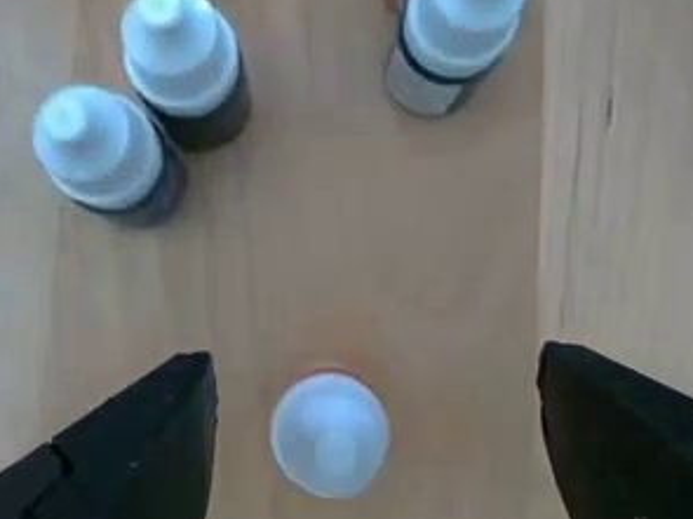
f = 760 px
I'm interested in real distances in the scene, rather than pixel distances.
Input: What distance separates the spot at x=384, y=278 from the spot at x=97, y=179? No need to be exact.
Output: 6 cm
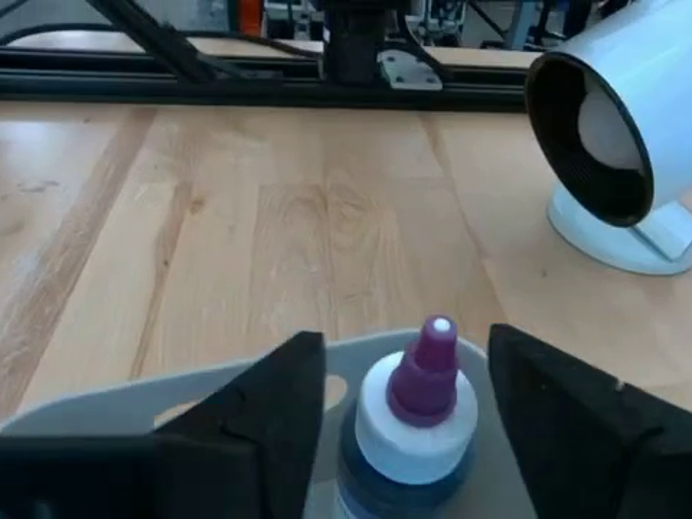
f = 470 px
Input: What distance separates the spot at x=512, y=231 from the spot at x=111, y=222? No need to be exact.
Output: 26 cm
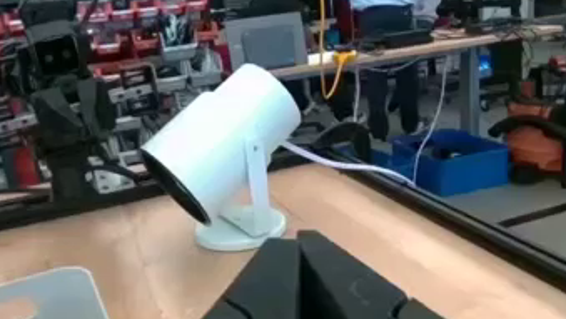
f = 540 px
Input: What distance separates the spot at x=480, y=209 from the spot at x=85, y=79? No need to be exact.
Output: 224 cm
